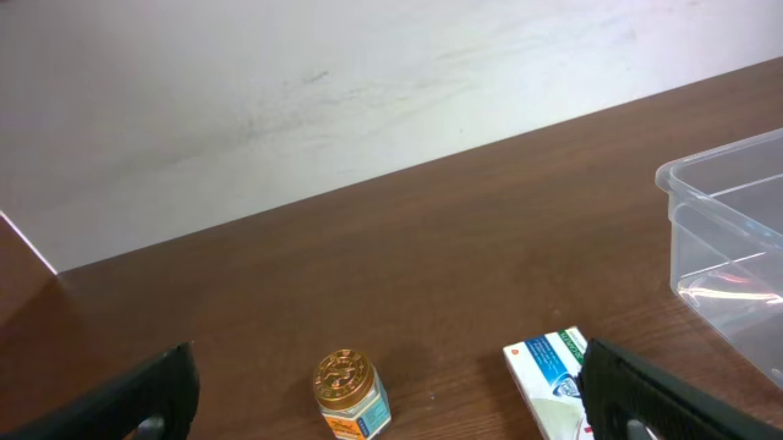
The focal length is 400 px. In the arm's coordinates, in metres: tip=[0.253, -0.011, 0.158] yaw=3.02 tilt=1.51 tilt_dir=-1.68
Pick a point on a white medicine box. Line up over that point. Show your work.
White medicine box: at (552, 374)
Spot straight below the gripper: below the picture
Gap right in the picture: about 0.061 m
Gap up in the picture: about 0.093 m
Picture right, in the arm's axes = (cos(yaw), sin(yaw)) = (cos(3.02), sin(3.02)) = (-0.993, 0.121)
Picture up, in the arm's axes = (-sin(yaw), cos(yaw)) = (-0.121, -0.993)
Move = gap right * picture right + gap up * picture up = 0.061 * (-0.993, 0.121) + 0.093 * (-0.121, -0.993) = (-0.072, -0.085) m
Target = tip + move = (0.253, -0.011) + (-0.072, -0.085) = (0.181, -0.096) m
Distance to move = sqrt((-0.072)^2 + (-0.085)^2) = 0.111 m
Lined up before moving (within 0.02 m)? 0.111 >= 0.02, so no
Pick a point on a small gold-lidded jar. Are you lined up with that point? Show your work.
Small gold-lidded jar: at (349, 394)
Spot straight below the gripper: below the picture
Gap right in the picture: about -0.059 m
Gap up in the picture: about 0.087 m
Picture right, in the arm's axes = (cos(yaw), sin(yaw)) = (cos(3.02), sin(3.02)) = (-0.993, 0.121)
Picture up, in the arm's axes = (-sin(yaw), cos(yaw)) = (-0.121, -0.993)
Move = gap right * picture right + gap up * picture up = -0.059 * (-0.993, 0.121) + 0.087 * (-0.121, -0.993) = (0.048, -0.094) m
Target = tip + move = (0.253, -0.011) + (0.048, -0.094) = (0.301, -0.105) m
Distance to move = sqrt(0.048^2 + (-0.094)^2) = 0.106 m
Lined up (within 0.02 m)? 0.106 >= 0.02, so no
